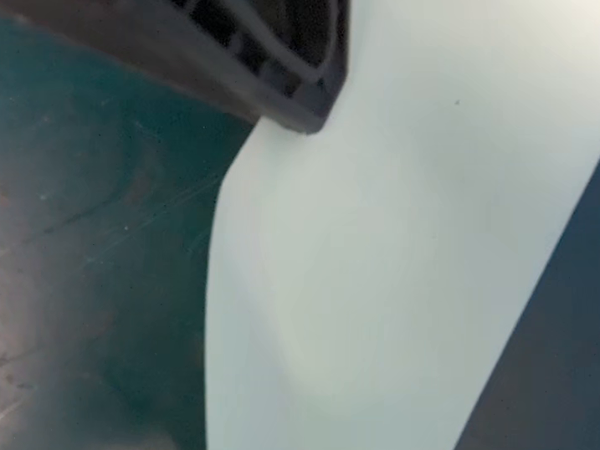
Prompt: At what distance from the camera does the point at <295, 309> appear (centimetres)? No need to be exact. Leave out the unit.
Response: 15

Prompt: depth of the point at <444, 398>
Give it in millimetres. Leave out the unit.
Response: 162

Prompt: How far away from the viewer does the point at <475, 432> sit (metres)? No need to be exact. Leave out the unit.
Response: 0.17

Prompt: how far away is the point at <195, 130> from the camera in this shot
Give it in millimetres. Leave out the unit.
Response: 134

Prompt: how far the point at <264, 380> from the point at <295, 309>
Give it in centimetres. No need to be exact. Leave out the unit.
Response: 2

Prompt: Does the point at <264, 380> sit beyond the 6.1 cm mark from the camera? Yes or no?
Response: Yes.

